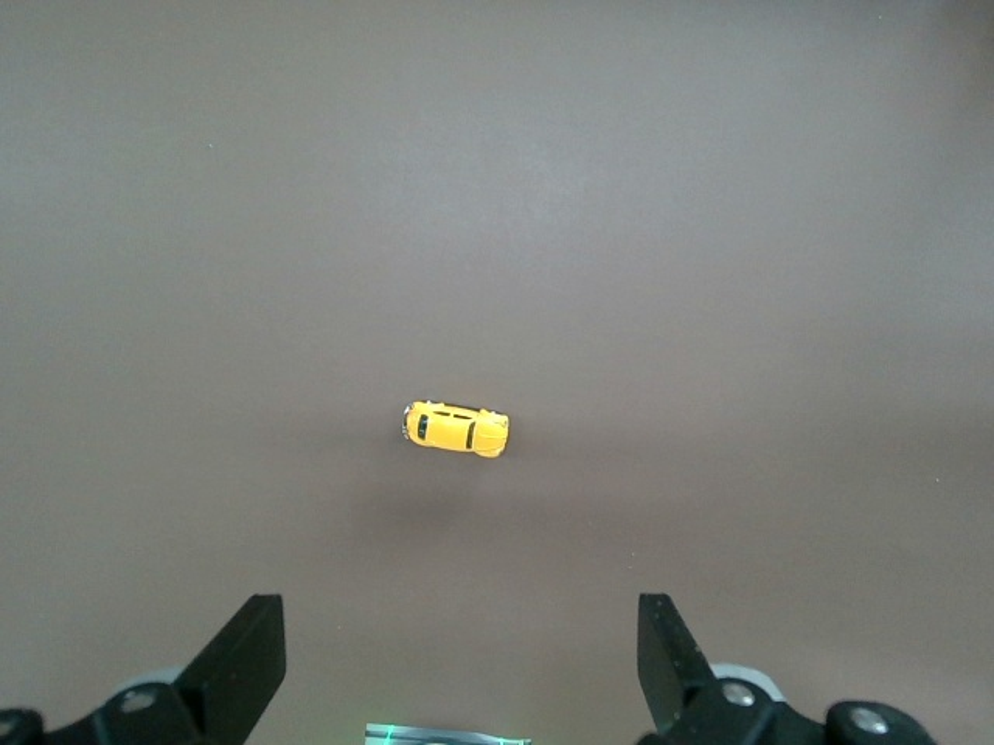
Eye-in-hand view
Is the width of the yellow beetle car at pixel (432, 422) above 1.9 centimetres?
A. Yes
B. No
A
